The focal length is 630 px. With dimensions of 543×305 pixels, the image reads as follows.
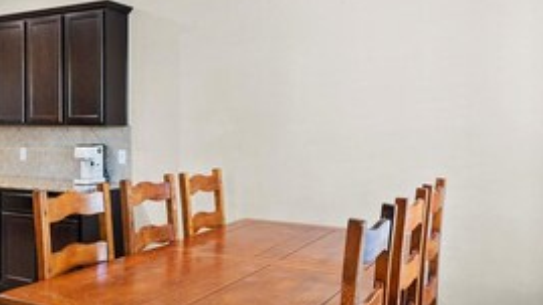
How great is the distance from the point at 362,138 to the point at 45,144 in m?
2.65

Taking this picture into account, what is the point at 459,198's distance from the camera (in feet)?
12.5

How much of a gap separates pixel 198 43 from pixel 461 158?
1.83 m

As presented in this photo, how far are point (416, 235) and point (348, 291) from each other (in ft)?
2.67

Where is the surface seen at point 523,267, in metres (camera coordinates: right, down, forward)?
(1.27, 0.59, 3.71)

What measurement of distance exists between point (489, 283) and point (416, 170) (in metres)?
0.70

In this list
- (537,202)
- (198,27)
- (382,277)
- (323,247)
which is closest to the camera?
(382,277)

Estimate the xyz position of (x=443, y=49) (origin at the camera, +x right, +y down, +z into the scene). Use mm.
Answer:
(920, -585, 3805)

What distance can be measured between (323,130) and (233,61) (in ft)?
2.58

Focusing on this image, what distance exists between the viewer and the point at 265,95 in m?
4.22

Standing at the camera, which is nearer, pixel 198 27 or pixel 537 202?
pixel 537 202

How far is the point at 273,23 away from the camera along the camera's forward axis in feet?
13.7

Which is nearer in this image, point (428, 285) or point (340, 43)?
point (428, 285)

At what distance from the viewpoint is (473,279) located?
12.5 ft

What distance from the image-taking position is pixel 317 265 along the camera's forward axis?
7.97ft

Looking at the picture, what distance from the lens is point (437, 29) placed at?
3.82 meters

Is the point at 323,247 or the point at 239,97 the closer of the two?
the point at 323,247

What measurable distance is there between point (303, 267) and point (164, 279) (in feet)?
1.79

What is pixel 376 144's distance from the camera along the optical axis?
13.0 feet

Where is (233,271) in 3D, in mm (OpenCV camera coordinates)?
(-146, 420, 2263)

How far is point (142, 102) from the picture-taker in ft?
15.2

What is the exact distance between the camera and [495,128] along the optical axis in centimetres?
373

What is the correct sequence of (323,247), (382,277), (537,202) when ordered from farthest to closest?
1. (537,202)
2. (323,247)
3. (382,277)
